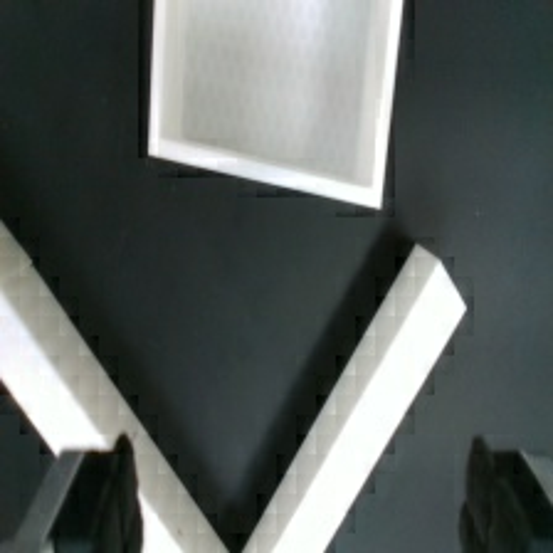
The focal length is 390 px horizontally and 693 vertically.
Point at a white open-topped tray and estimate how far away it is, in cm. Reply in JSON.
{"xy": [295, 95], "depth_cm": 20.9}
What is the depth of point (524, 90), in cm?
21.4
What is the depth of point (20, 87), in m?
0.202
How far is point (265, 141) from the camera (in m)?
0.211
